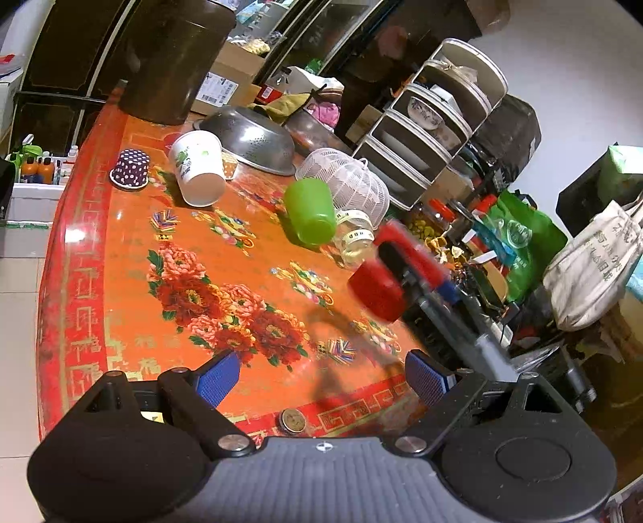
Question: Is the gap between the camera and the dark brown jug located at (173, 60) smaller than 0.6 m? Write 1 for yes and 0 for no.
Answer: 1

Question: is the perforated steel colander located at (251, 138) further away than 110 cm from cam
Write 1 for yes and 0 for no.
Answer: 0

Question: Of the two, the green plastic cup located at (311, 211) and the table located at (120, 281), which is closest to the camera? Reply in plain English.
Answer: Of the green plastic cup located at (311, 211) and the table located at (120, 281), the camera is closer to the table.

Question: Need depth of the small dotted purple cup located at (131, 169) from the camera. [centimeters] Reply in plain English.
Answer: In this image, the depth of the small dotted purple cup located at (131, 169) is roughly 25.4 cm.

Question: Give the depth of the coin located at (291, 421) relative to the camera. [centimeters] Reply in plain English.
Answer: The coin located at (291, 421) has a depth from the camera of 19.8 cm.

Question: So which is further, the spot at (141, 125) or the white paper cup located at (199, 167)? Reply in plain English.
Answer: Of the spot at (141, 125) and the white paper cup located at (199, 167), the one with the larger depth is the spot at (141, 125).

